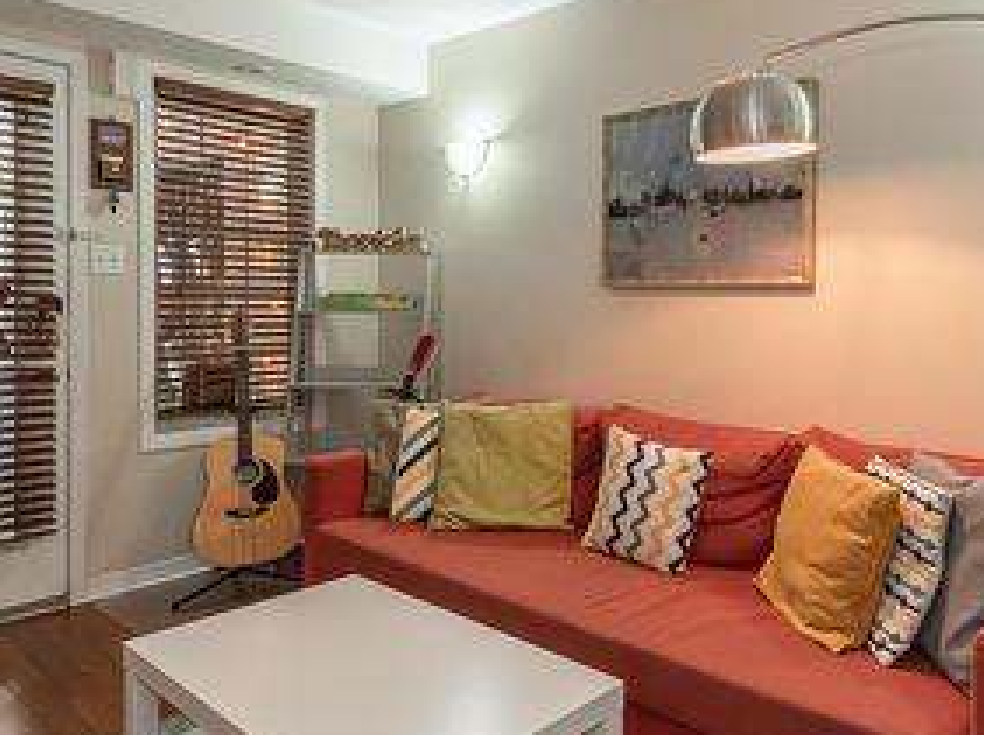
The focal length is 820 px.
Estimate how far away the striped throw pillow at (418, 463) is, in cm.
271.1
